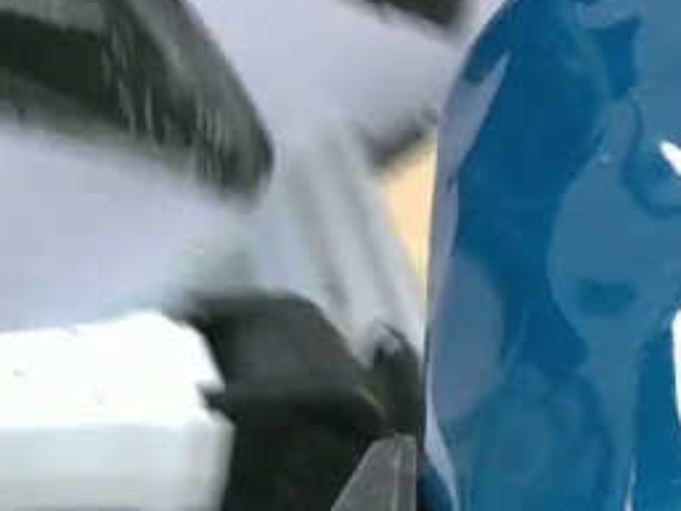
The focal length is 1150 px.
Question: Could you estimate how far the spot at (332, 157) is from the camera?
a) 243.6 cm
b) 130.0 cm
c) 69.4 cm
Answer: c) 69.4 cm

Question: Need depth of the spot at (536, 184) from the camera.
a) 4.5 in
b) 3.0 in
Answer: a) 4.5 in

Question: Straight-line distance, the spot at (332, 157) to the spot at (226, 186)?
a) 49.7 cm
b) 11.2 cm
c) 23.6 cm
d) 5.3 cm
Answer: a) 49.7 cm

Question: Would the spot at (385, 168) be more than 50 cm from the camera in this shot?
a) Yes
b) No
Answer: a) Yes

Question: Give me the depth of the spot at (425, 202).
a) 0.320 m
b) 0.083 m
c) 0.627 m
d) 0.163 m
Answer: c) 0.627 m

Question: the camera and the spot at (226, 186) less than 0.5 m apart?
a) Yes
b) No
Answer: a) Yes

